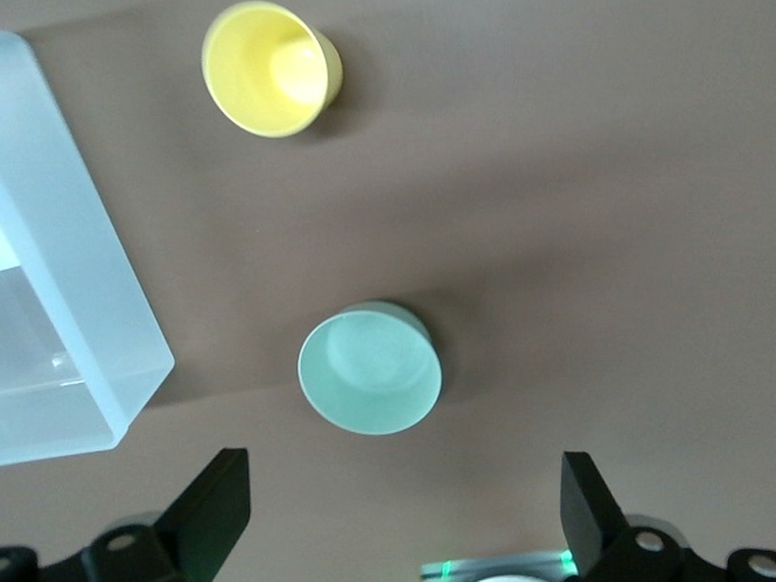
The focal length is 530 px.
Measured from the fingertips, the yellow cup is 305 mm away.
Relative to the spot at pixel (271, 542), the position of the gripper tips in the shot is higher.
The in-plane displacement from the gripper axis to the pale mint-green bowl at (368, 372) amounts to 58 mm to the left and 69 mm down.
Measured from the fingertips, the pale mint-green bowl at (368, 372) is 330 mm away.
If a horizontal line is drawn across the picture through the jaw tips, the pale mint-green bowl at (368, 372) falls above it.
